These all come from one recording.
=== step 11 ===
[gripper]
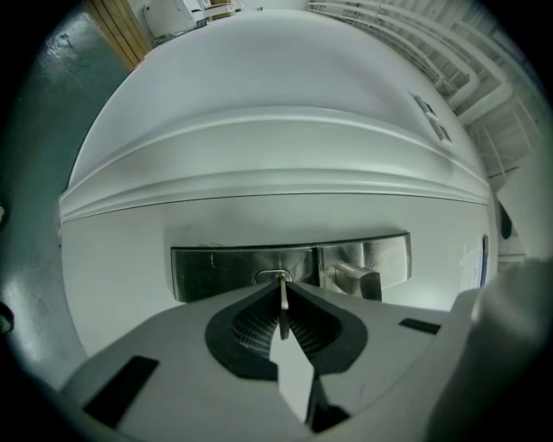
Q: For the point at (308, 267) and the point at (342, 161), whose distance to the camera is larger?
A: The point at (342, 161)
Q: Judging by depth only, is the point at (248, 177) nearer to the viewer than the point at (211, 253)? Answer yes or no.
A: No
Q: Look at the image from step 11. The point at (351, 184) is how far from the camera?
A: 14.7 cm
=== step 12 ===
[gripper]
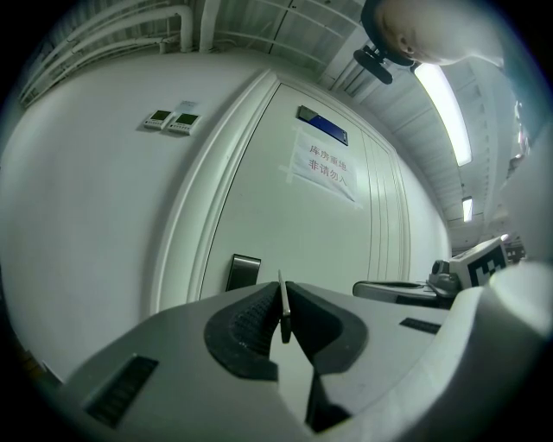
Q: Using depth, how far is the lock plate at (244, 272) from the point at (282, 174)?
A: 29.9 cm
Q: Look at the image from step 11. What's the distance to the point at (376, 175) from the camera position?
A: 14.8 cm
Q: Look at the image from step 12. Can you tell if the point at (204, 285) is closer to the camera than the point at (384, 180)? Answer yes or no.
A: Yes
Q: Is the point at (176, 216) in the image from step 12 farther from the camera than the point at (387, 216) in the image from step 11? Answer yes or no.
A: Yes
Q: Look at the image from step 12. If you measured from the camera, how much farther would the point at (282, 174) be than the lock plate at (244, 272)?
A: 9.7 cm
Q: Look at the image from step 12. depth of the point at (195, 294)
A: 24.9 cm
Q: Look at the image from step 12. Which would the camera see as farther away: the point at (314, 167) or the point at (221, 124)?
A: The point at (314, 167)
